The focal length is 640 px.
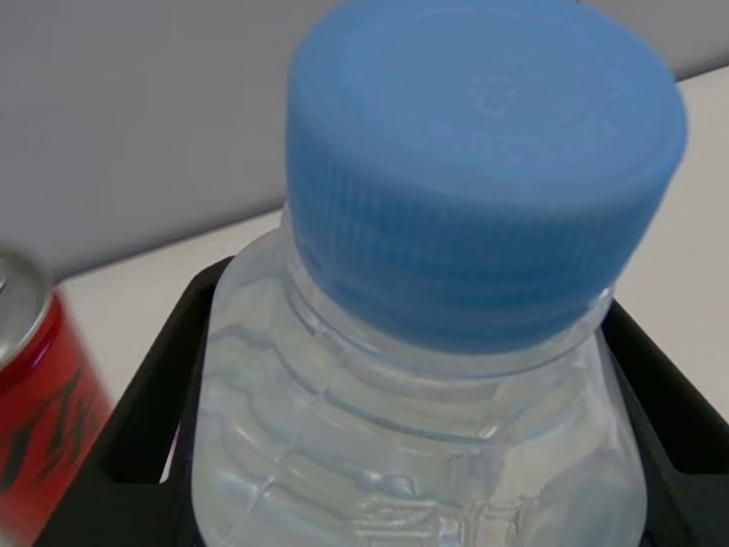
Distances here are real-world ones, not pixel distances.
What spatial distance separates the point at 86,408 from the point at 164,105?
0.190 m

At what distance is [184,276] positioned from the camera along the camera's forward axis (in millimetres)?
377

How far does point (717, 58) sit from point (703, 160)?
0.422 ft

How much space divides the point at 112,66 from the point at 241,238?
0.130 metres

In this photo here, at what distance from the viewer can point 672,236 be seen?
41.6 centimetres

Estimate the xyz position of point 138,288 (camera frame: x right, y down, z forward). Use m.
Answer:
(-0.132, 0.009, 0.369)

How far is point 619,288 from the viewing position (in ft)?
1.256

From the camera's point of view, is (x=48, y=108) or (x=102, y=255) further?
(x=102, y=255)

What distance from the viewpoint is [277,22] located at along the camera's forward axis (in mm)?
330

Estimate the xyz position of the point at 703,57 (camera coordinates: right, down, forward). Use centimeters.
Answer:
(27.4, -17.4, 53.4)

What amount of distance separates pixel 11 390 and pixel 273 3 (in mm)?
234

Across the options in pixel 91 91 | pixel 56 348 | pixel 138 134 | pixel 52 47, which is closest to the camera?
pixel 56 348

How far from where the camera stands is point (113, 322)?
1.155 ft

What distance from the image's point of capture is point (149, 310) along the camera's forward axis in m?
0.359

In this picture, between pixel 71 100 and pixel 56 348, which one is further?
pixel 71 100

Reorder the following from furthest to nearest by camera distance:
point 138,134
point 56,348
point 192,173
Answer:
1. point 192,173
2. point 138,134
3. point 56,348

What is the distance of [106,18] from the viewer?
0.288 metres

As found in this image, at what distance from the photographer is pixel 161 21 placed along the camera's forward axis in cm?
30.1

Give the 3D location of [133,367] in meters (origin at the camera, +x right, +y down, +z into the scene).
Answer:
(-0.122, 0.050, 0.333)

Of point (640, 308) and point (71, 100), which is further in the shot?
point (640, 308)

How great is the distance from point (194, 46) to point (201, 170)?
0.244ft

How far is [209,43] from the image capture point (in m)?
0.320
